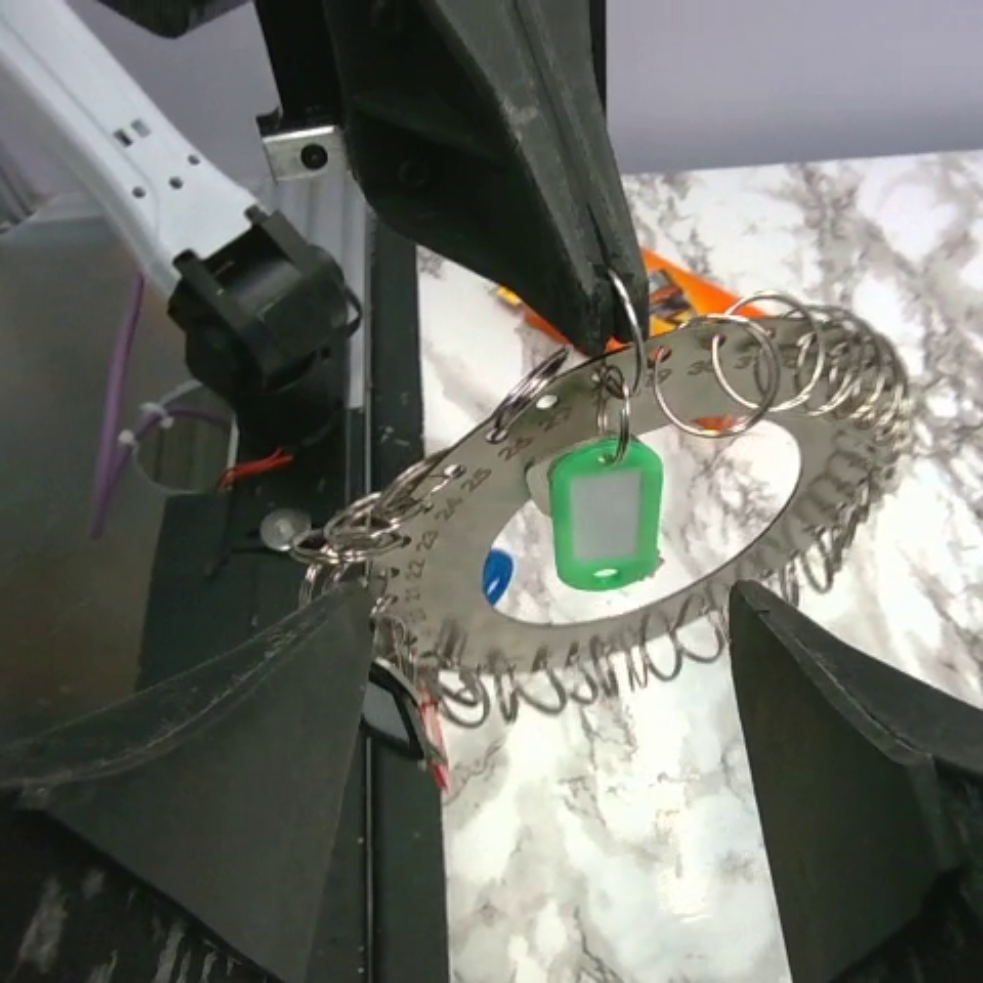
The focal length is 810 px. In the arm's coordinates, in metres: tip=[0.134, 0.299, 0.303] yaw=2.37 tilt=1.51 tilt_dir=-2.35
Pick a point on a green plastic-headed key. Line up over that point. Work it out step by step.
Green plastic-headed key: pixel (605, 513)
Where the gripper would land: (543, 897)
Error right in the picture: about 0.012 m
Error up in the picture: about 0.022 m
Picture right, in the arm's axes = (cos(yaw), sin(yaw)) = (cos(2.37), sin(2.37)) = (-0.717, 0.697)
Picture up, in the arm's axes = (-sin(yaw), cos(yaw)) = (-0.697, -0.717)
Move = error right * picture right + error up * picture up = 0.012 * (-0.717, 0.697) + 0.022 * (-0.697, -0.717) = (-0.024, -0.007) m
Target = tip + move = (0.134, 0.299) + (-0.024, -0.007) = (0.110, 0.292) m
Length of the move = sqrt((-0.024)^2 + (-0.007)^2) = 0.025 m
Lined up before the move (within 0.02 m)? 0.025 >= 0.02, so no
